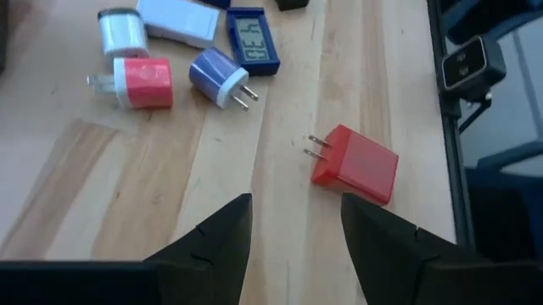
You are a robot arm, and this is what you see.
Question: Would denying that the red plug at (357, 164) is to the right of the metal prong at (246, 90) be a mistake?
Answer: Yes.

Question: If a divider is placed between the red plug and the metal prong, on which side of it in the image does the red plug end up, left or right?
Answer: Right.

